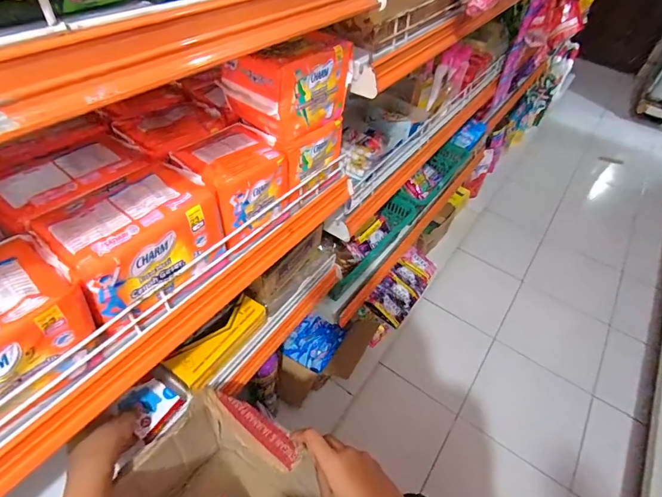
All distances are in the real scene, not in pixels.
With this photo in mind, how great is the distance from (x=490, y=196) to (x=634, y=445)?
0.93 meters

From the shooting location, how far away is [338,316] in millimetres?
818

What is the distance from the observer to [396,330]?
3.646 feet

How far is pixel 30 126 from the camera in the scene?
19.6 centimetres

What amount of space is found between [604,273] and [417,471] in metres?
1.09

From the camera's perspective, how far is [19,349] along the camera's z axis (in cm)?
27.0

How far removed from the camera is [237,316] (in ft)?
1.85

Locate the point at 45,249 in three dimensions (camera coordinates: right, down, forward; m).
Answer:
(-0.225, 0.001, 0.309)

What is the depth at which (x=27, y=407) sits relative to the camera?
0.987ft

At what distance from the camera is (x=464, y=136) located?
1.23 metres

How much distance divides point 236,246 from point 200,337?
18.0 centimetres

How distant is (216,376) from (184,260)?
0.729ft

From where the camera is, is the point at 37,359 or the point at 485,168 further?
the point at 485,168

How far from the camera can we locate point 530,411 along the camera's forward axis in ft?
3.71

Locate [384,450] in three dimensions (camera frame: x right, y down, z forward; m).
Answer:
(0.142, 0.531, 1.034)

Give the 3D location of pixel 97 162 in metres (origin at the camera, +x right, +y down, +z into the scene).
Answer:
(-0.221, -0.082, 0.371)

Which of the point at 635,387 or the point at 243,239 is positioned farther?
the point at 635,387

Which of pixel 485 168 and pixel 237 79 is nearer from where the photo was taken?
pixel 237 79

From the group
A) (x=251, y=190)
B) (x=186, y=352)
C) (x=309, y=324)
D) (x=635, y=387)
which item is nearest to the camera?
(x=251, y=190)

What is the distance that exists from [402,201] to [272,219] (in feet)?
1.79

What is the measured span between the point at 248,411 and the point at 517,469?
85.9 centimetres

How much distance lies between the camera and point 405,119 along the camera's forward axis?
2.699ft

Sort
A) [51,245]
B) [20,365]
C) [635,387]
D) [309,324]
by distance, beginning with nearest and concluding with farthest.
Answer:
[20,365] → [51,245] → [309,324] → [635,387]
